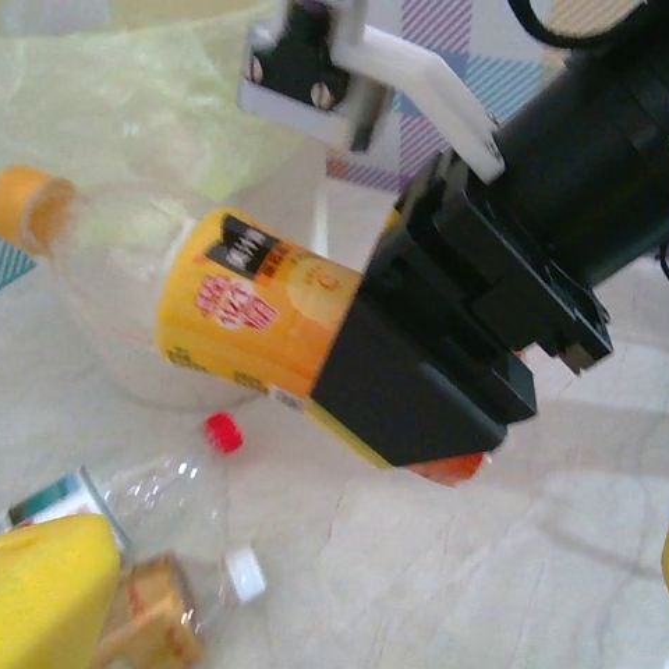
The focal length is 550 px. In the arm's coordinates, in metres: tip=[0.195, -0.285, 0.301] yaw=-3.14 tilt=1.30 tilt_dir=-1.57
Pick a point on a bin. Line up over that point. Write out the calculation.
Bin: at (114, 84)
Spot straight below the gripper: below the image
Gap right in the image: about -0.130 m
Gap up in the image: about 0.230 m
Image right, in the arm's axes = (cos(yaw), sin(yaw)) = (cos(-3.14), sin(-3.14)) = (-1.000, -0.002)
Image up, in the arm's axes = (-sin(yaw), cos(yaw)) = (0.002, -1.000)
Move = gap right * image right + gap up * image up = -0.130 * (-1.000, -0.002) + 0.230 * (0.002, -1.000) = (0.130, -0.230) m
Target = tip + move = (0.195, -0.285) + (0.130, -0.230) = (0.325, -0.515) m
Distance to move = sqrt(0.130^2 + (-0.230)^2) = 0.264 m
Lined up before the move (within 0.02 m)? 0.264 >= 0.02, so no
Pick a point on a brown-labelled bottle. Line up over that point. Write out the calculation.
Brown-labelled bottle: at (156, 606)
Spot straight below the gripper: below the image
Gap right in the image: about -0.127 m
Gap up in the image: about 0.076 m
Image right, in the arm's axes = (cos(yaw), sin(yaw)) = (cos(-3.14), sin(-3.14)) = (-1.000, -0.002)
Image up, in the arm's axes = (-sin(yaw), cos(yaw)) = (0.002, -1.000)
Move = gap right * image right + gap up * image up = -0.127 * (-1.000, -0.002) + 0.076 * (0.002, -1.000) = (0.127, -0.076) m
Target = tip + move = (0.195, -0.285) + (0.127, -0.076) = (0.322, -0.361) m
Distance to move = sqrt(0.127^2 + (-0.076)^2) = 0.148 m
Lined up before the move (within 0.02 m)? 0.148 >= 0.02, so no
